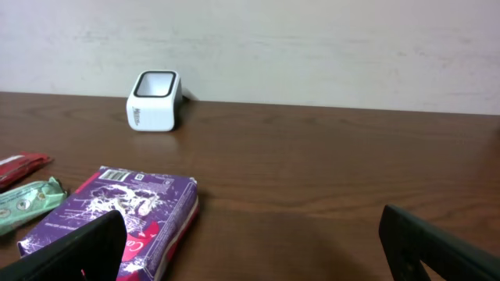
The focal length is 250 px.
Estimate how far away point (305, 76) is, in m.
0.57
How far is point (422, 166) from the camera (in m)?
0.40
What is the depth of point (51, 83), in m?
0.63
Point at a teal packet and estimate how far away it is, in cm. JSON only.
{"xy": [32, 199], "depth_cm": 29.0}
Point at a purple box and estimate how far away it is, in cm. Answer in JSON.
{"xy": [153, 198], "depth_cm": 25.3}
